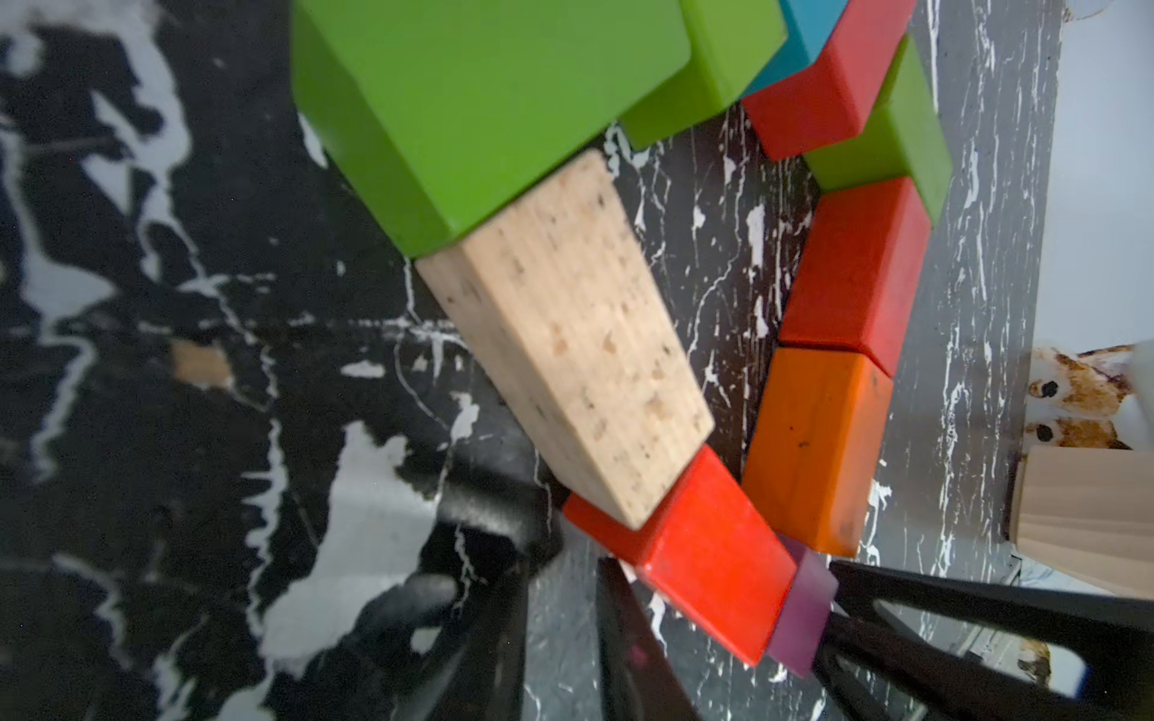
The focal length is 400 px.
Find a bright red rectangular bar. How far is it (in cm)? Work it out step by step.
Position in the image: (706, 556)
Edge pixels: (656, 590), (740, 489)
Size in pixels = √((740 - 656)² + (590 - 489)²) = 131 px
Actual size ≈ 3.0 cm
Depth = focal length × actual size / size in pixels = 400 × 3.0 / 131 = 9.2 cm
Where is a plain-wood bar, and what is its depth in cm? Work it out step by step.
Position in the image: (573, 337)
Edge pixels: (505, 207), (679, 477)
Size in pixels = √((679 - 505)² + (477 - 207)²) = 321 px
Actual size ≈ 5.8 cm
Depth = focal length × actual size / size in pixels = 400 × 5.8 / 321 = 7.2 cm
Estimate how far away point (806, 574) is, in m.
0.114
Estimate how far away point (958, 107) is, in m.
0.240
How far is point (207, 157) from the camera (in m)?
0.061
